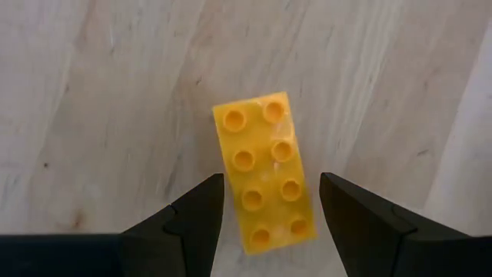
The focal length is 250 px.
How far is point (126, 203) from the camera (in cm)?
11.8
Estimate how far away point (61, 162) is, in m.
0.115
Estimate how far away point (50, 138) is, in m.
0.115
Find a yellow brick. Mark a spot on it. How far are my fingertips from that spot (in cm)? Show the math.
Where the fingertips would meet: at (271, 182), depth ≈ 10.9 cm
Yellow brick: at (254, 120), depth ≈ 9.9 cm
Ahead = object depth - fingertip depth = 9.9 - 10.9 = -1.0 cm
Right of the fingertips ≈ -0.8 cm
Down from the fingertips ≈ -2.6 cm
Total distance = √(ahead² + right² + down²) = √((-1.0)² + (-0.8)² + (-2.6)²) = 2.9 cm
